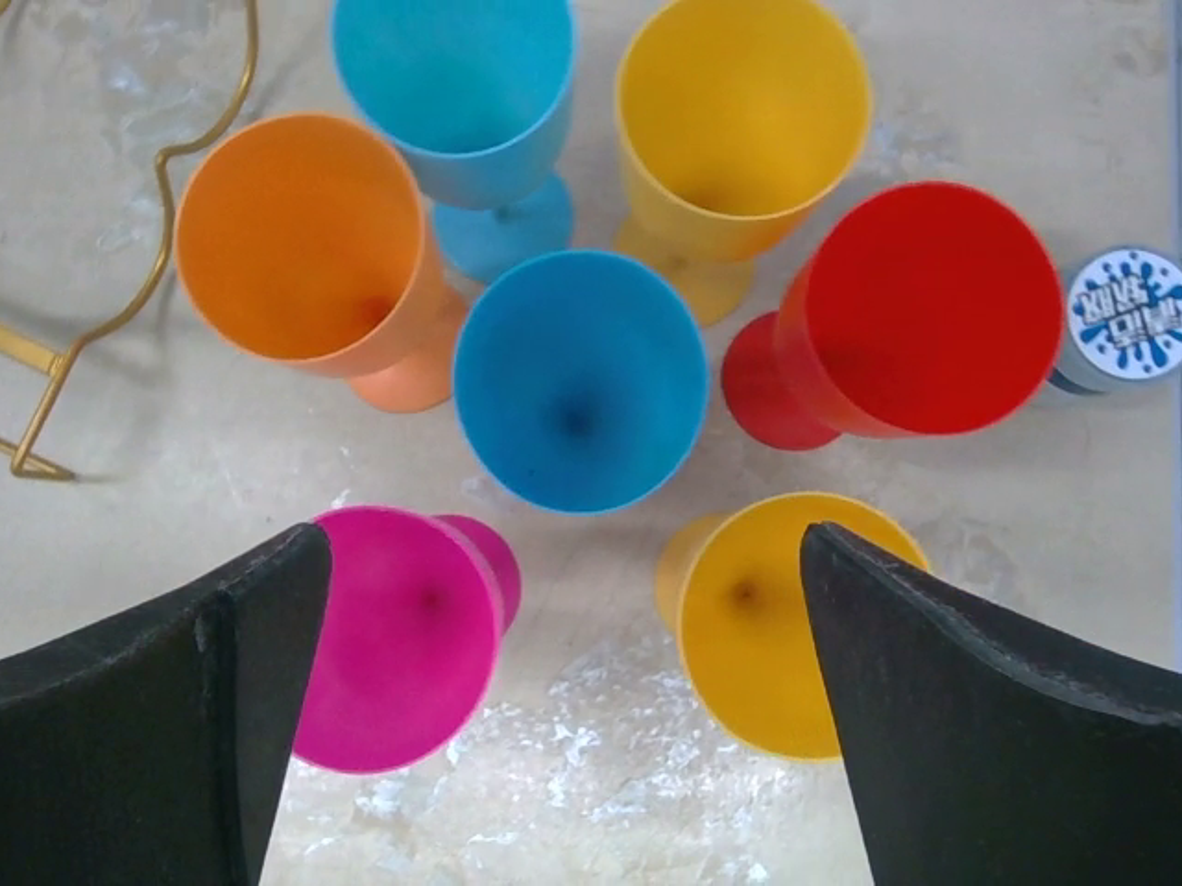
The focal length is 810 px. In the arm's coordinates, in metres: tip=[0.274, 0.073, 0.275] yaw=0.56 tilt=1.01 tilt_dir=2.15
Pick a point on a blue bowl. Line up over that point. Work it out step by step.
Blue bowl: pixel (582, 370)
Spot straight below the gripper: (588, 543)
Gap right in the image ~ 0.000 m
Gap up in the image ~ 0.070 m
Image right, in the arm's axes = (cos(yaw), sin(yaw)) = (cos(0.56), sin(0.56)) = (0.847, 0.531)
Image up, in the arm's axes = (-sin(yaw), cos(yaw)) = (-0.531, 0.847)
Move = gap right * image right + gap up * image up = 0.000 * (0.847, 0.531) + 0.070 * (-0.531, 0.847) = (-0.037, 0.059) m
Target = tip + move = (0.274, 0.073) + (-0.037, 0.059) = (0.237, 0.132) m
Length of the move = sqrt((-0.037)**2 + 0.059**2) = 0.070 m
Lined up before moving (within 0.02 m)? 0.070 >= 0.02, so no
